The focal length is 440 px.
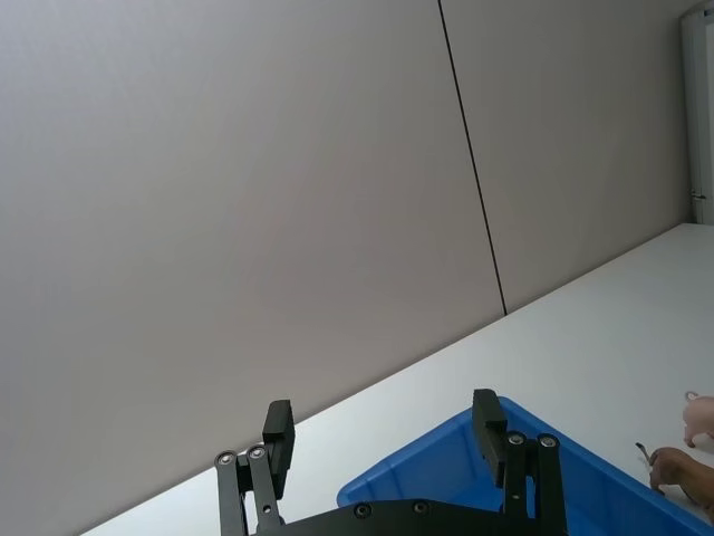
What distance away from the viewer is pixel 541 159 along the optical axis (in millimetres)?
673

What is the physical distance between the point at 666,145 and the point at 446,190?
459 mm

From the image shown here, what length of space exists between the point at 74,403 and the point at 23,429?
51mm

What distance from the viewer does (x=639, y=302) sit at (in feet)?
2.033

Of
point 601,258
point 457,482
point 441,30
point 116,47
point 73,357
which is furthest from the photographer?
point 601,258

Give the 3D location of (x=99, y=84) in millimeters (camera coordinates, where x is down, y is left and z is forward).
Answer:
(-180, 264, 443)

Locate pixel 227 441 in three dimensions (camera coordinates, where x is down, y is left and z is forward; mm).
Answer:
(229, 168, 556)

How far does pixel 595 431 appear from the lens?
431 mm

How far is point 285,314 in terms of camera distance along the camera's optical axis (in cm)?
56.0

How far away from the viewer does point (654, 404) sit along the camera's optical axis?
440mm

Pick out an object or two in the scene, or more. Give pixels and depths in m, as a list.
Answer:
- box (580, 475): 0.330 m

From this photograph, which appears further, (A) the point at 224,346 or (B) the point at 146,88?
(A) the point at 224,346

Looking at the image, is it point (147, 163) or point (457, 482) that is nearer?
point (457, 482)

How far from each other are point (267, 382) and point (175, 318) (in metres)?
0.142

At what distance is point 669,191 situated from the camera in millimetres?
796

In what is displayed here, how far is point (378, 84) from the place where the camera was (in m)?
0.557

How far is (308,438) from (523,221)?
448mm

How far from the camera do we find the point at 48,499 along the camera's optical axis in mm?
486
